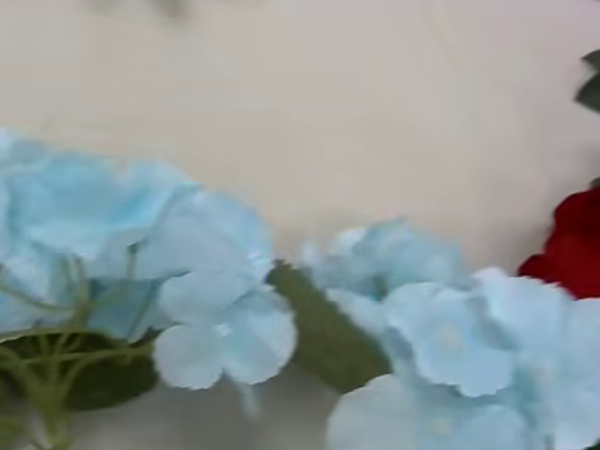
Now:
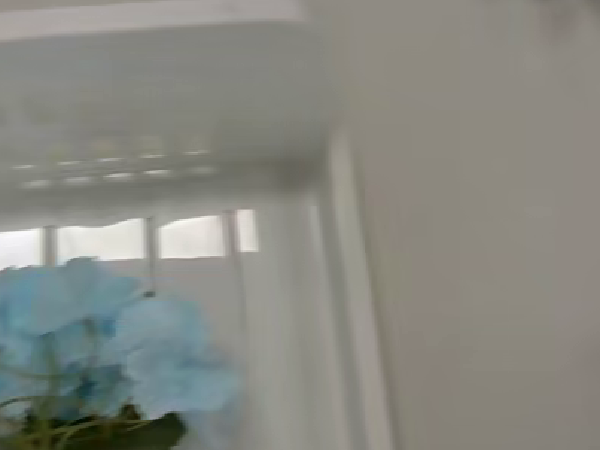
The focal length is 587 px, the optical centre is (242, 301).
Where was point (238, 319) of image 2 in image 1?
out of view
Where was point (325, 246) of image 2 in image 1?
out of view
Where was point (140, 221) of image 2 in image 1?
out of view
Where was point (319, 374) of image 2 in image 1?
out of view
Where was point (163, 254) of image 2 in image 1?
out of view
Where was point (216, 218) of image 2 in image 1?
out of view
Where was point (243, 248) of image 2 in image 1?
out of view
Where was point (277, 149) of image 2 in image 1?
out of view
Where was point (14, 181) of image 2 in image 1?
out of view
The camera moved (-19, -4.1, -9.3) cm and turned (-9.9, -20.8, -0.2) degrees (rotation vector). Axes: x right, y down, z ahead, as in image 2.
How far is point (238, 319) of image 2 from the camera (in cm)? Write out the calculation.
Match in image 1: out of view, so can't triangulate
Depth by eye ~ 34.2 cm
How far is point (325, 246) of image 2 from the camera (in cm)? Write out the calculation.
Match in image 1: out of view, so can't triangulate
Depth by eye ~ 35.2 cm
